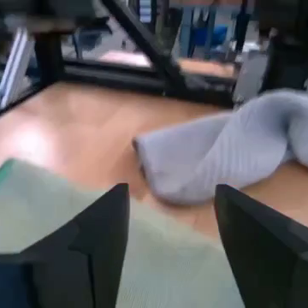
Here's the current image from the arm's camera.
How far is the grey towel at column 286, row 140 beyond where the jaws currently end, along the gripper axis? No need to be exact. About 7 in
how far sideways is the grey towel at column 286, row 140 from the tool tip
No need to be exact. 5 in right
